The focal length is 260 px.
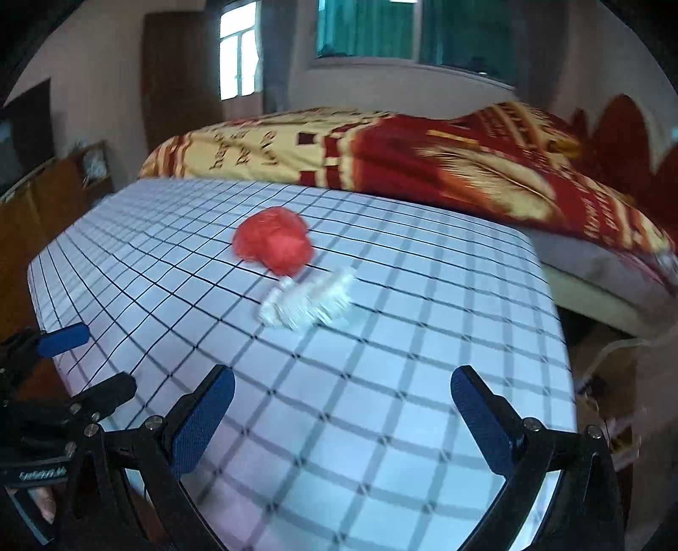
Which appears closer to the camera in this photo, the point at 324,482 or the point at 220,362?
the point at 324,482

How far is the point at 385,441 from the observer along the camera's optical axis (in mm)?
157

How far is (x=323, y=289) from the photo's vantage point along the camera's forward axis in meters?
0.210

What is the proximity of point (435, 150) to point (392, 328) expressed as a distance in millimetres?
427

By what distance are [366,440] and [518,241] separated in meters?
0.403

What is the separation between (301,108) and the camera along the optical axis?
1.717 metres

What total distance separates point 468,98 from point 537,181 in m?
1.500

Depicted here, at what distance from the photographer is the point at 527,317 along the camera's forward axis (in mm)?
240

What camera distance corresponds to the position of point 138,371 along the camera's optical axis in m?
0.184

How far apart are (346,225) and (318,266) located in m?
0.111

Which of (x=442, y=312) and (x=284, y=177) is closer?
(x=442, y=312)

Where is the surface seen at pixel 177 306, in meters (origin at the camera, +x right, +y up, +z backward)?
(-0.186, -0.016, -0.252)

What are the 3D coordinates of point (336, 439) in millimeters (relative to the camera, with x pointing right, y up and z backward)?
(-4, -101, -158)

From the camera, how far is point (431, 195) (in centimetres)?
44.9

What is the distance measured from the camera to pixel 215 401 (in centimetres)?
8.8

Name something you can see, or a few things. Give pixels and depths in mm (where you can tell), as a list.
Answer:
- wooden cabinet (47,191)
- crumpled red bag (273,246): 273 mm
- white paper wad (307,299): 212 mm
- white grid cloth (424,339): 224 mm

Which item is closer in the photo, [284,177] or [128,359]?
[128,359]

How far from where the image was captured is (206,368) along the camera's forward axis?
19.7 centimetres
